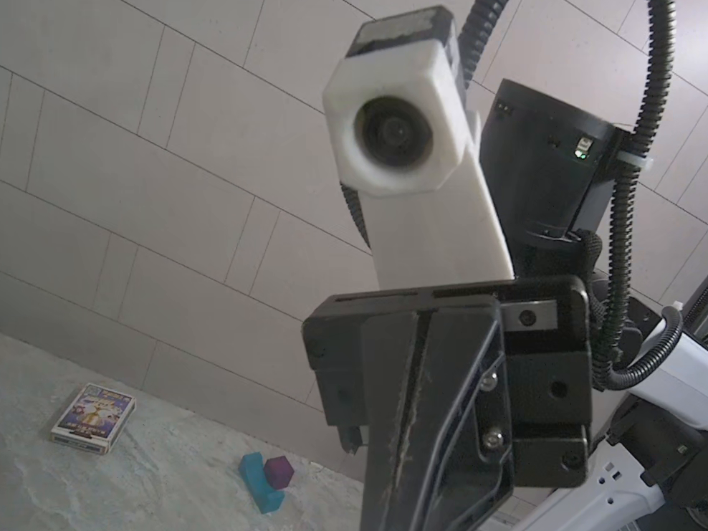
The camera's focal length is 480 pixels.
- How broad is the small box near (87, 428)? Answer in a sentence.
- The breadth of the small box near (87, 428) is about 67 millimeters.
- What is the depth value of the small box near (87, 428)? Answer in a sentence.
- The small box near (87, 428) has a depth from the camera of 564 millimeters.
